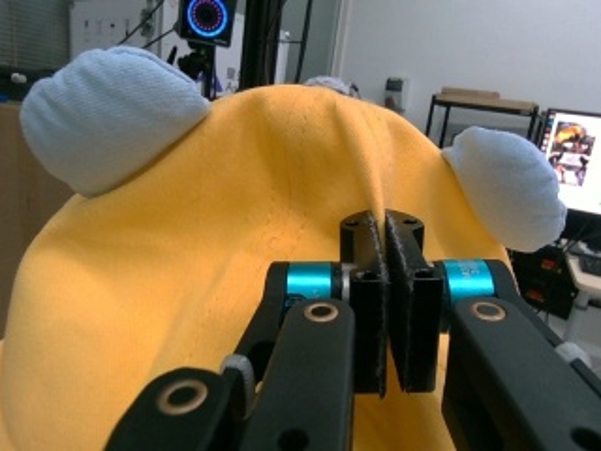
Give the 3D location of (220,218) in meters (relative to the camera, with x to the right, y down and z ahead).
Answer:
(-0.032, -0.003, 0.171)

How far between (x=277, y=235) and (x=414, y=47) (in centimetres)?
332.7

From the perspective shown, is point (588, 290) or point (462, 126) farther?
point (462, 126)

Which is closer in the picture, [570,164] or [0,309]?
[570,164]

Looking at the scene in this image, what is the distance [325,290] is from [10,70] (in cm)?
98.1

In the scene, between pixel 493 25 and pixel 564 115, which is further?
pixel 493 25

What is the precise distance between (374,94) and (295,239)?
339.1 cm

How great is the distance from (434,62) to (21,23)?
2633 mm

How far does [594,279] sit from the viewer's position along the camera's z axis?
1163 mm

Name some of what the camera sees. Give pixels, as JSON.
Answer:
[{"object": "pinched cloth", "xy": [376, 186]}]

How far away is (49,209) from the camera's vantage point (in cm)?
155.8

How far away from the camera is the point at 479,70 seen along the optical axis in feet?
9.22

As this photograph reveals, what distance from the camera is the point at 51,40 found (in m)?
2.48

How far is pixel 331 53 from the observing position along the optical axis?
11.008 feet

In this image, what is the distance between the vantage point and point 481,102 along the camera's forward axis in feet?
8.66

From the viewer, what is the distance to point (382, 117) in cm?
16.6

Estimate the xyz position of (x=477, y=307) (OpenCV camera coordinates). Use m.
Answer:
(0.031, 0.014, 0.068)

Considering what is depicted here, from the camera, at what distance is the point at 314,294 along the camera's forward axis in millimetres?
85
